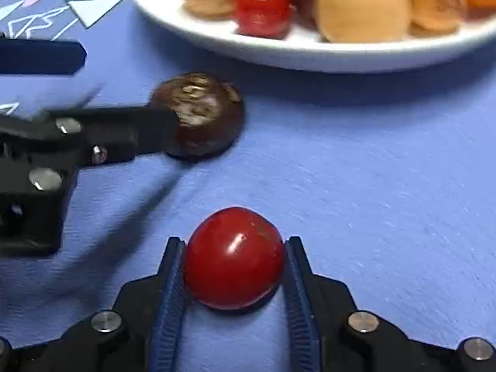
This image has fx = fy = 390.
(1) Treating the image as a 2D array with row 0 at the bottom, is the dark brown fruit at (208, 107) in a lower-numbered row than the red tomato at (233, 263)?
Solution: no
(2) To get the dark brown fruit at (208, 107) sharp after focusing on the red tomato at (233, 263), would the focus have to move farther out?
Solution: yes
(3) If paint floods the photo upward from the bottom, does the red tomato at (233, 263) stay clear of it longer than the dark brown fruit at (208, 107)?
Solution: no
(4) A robot ignoring depth compares the image sizes of the dark brown fruit at (208, 107) and the red tomato at (233, 263). Would it underestimate or overestimate the true size of the dark brown fruit at (208, 107) relative to the red tomato at (233, 263)?
Solution: underestimate
